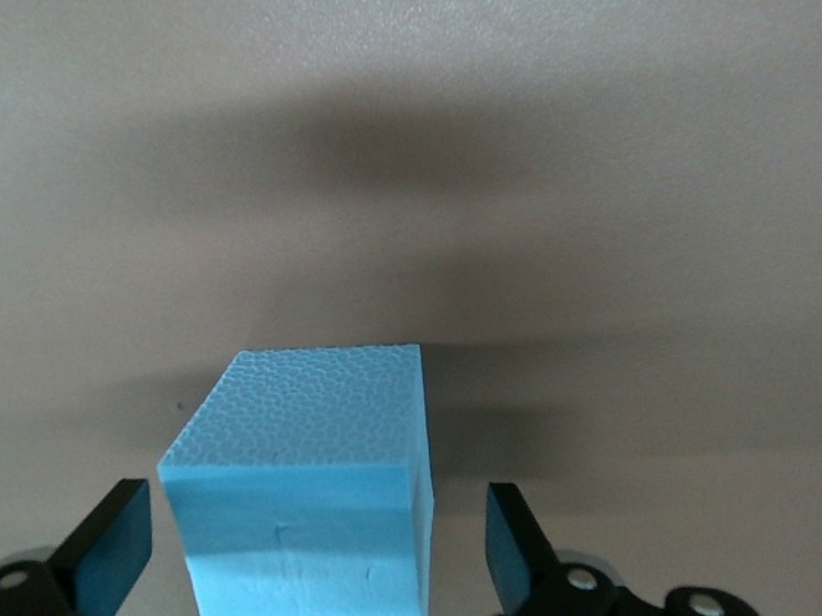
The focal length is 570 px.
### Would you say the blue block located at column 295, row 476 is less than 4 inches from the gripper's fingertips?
yes

